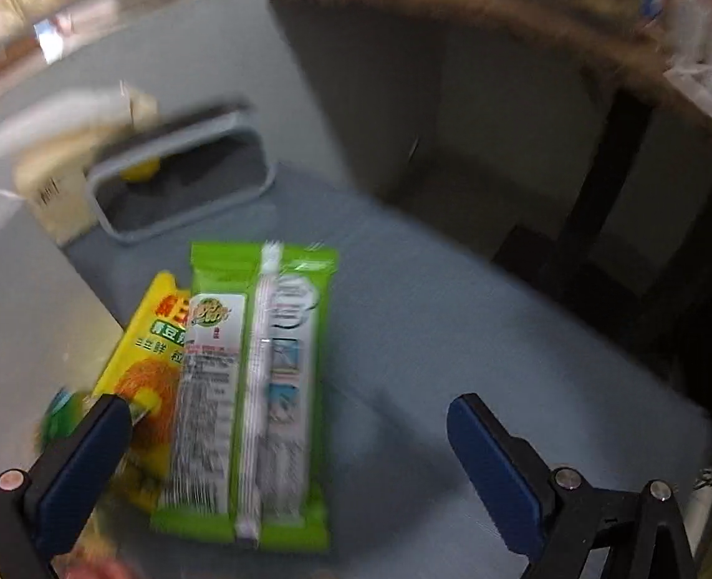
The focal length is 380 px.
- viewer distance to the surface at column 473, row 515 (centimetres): 15
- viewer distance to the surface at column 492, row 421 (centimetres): 10
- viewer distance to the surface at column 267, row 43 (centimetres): 52
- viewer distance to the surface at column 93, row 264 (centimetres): 24
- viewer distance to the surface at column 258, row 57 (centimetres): 52
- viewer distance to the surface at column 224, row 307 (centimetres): 18
